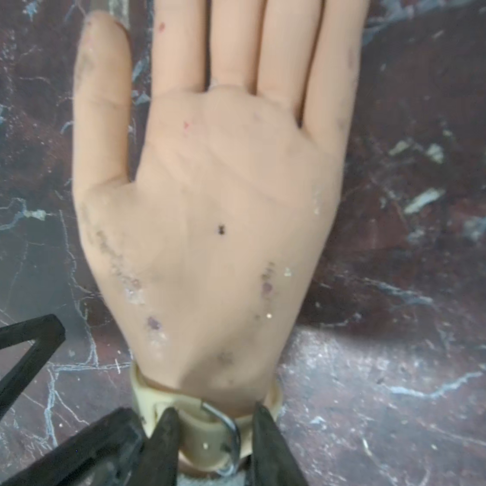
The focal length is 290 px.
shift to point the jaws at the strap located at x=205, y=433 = left 0.3 cm, down 0.2 cm
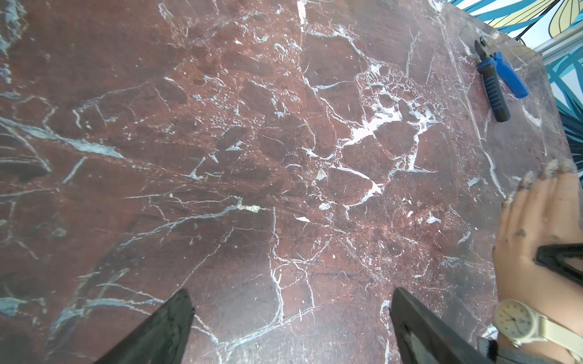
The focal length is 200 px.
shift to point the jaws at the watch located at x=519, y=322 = right 22.9 cm, down 12.1 cm
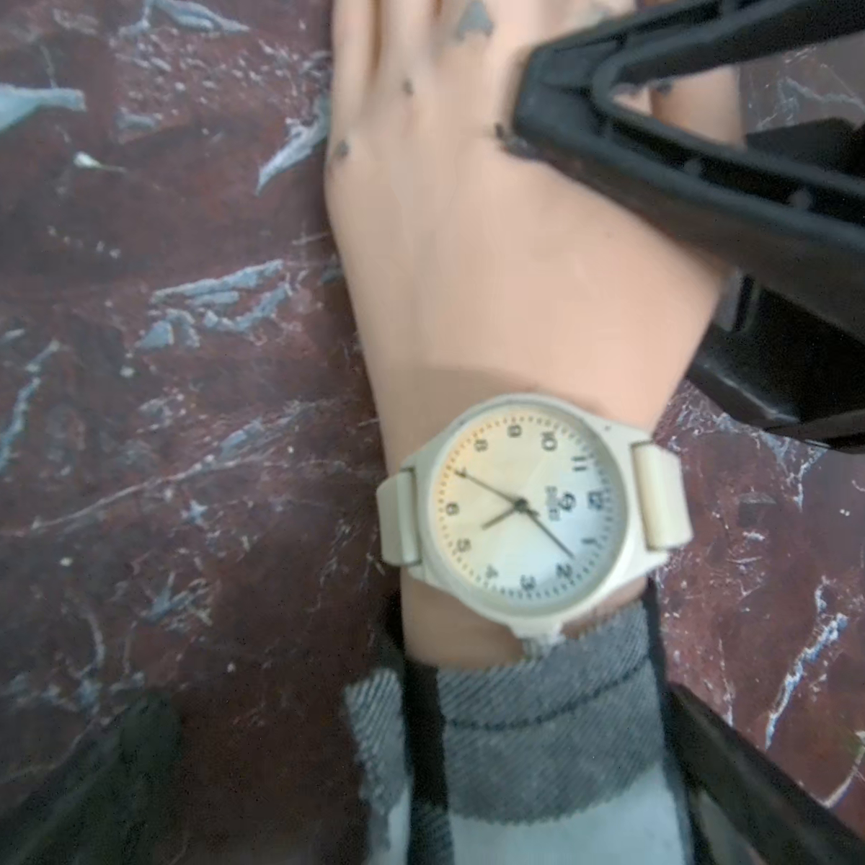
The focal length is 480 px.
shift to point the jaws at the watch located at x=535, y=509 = right 2.0 cm, up 4.2 cm
